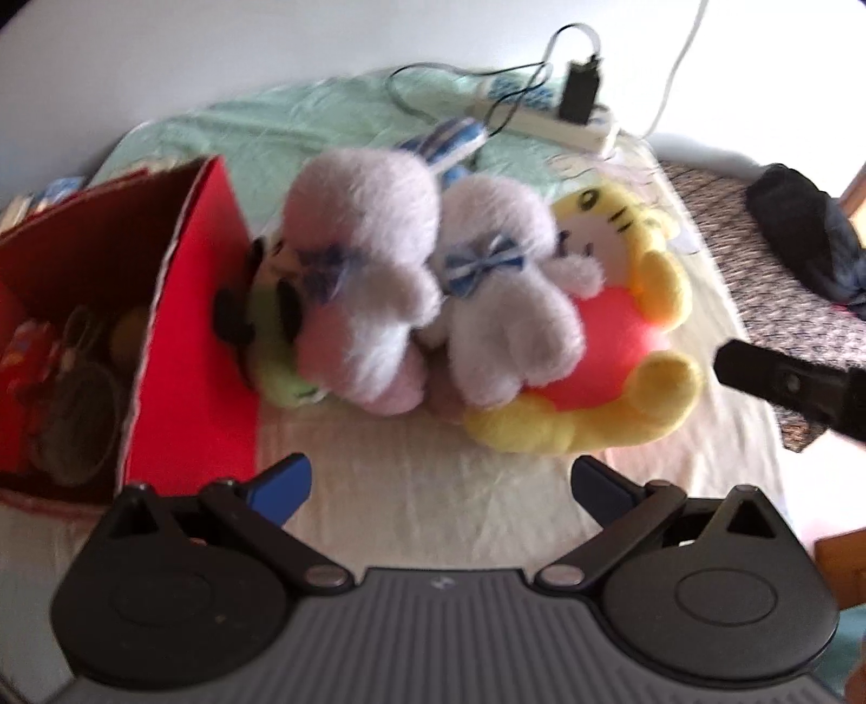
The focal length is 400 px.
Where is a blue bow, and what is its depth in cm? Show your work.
Pixel: (467, 265)
Opposite edges: (447, 281), (520, 246)
Size in pixels = sqrt((520 - 447)^2 + (281 - 246)^2) = 81 px
True size: about 4.1 cm
Depth = focal length * true size / size in pixels = 400 * 4.1 / 81 = 20.2 cm
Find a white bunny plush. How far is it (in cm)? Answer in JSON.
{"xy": [509, 326], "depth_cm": 19.1}
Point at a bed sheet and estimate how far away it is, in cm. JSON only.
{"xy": [404, 492], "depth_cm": 23.4}
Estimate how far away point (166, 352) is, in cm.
13.8
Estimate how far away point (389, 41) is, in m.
0.430
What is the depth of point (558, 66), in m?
0.482
